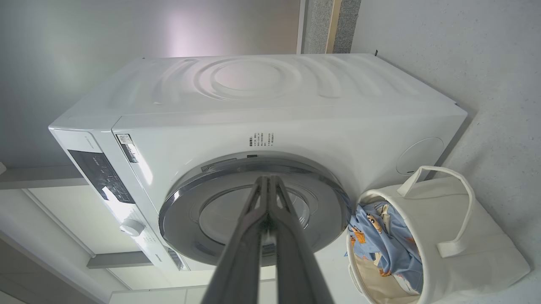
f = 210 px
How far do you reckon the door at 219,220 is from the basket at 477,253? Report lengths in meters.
They're about 0.548 m apart.
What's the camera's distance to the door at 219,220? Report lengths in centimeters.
57.2 cm from the camera.
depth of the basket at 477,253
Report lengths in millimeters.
340 mm, roughly.
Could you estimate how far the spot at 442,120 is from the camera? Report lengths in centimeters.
42.4 cm or so.
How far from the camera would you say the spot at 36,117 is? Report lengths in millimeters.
1256 mm or so.
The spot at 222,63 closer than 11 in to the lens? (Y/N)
N.
